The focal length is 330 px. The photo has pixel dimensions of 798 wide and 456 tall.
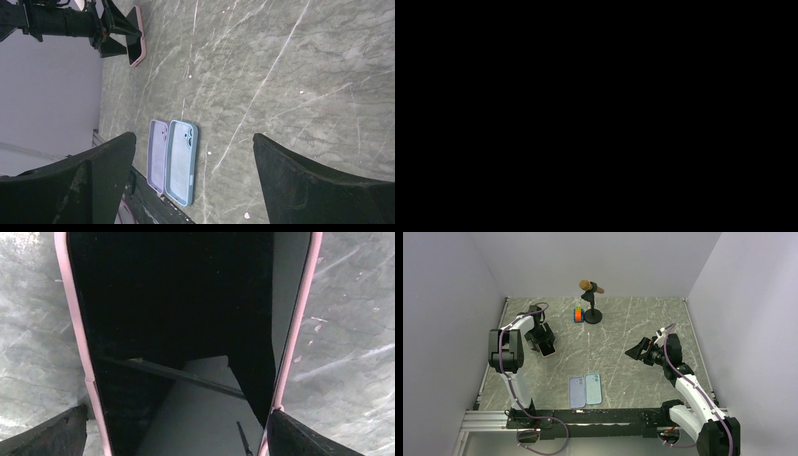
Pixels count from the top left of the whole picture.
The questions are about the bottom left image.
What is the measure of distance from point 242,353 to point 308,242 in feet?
0.15

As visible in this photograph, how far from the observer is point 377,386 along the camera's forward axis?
0.503 ft

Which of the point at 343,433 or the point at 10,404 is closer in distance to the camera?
the point at 10,404

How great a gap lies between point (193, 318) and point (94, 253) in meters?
0.04

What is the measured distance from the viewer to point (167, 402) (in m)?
0.14

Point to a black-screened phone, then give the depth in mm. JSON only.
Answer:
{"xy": [188, 303], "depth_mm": 114}

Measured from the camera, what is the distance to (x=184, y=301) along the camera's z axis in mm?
114

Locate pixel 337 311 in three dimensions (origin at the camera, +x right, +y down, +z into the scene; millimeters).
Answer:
(53, -12, 129)

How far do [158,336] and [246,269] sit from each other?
0.123 feet

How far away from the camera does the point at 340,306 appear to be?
0.13 m

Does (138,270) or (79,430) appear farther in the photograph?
(79,430)

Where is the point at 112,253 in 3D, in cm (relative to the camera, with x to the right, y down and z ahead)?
(-2.6, -2.7, 10.3)

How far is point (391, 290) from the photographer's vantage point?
0.13 m

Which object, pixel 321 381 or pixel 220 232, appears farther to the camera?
pixel 321 381

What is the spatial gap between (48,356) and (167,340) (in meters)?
0.05

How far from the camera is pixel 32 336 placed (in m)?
0.12

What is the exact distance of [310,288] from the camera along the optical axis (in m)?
0.12

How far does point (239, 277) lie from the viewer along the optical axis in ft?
0.36
